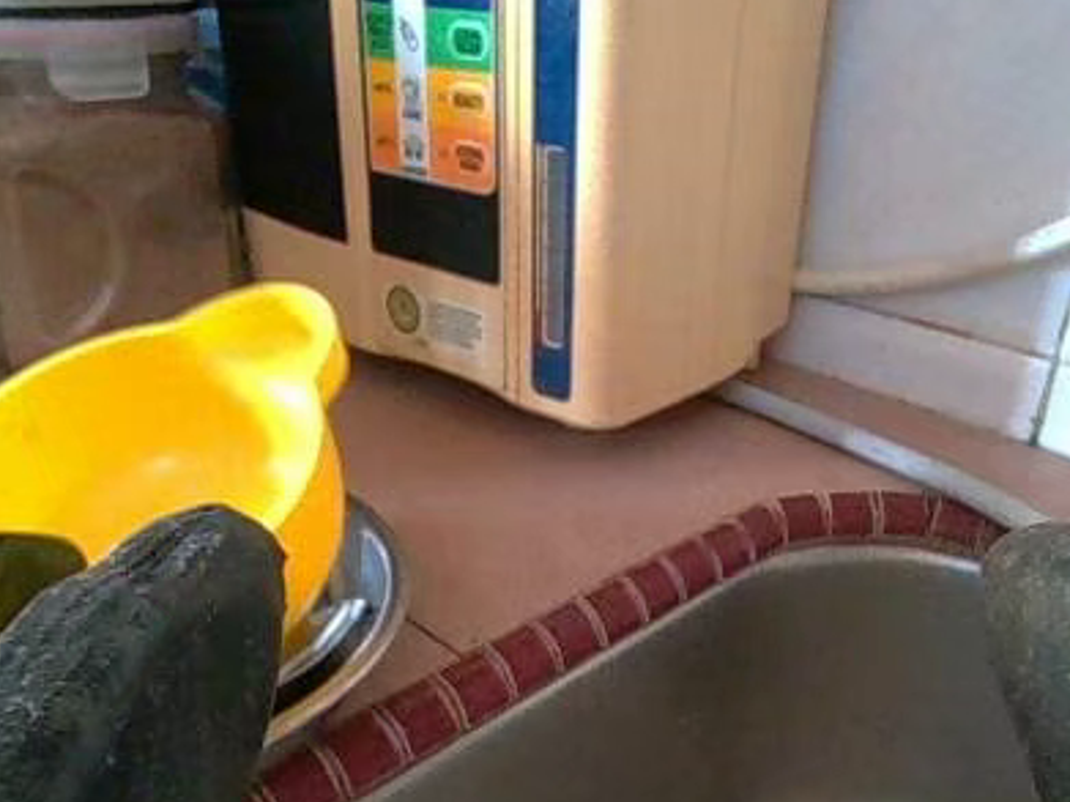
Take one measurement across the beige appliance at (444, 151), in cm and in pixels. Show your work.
True span: about 24.0 cm
Opposite edges: (236, 151), (805, 151)
Span in pixels = 805 - 236 = 569 px
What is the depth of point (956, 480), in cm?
38.4
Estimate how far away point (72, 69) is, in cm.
41.9
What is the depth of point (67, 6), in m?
0.435
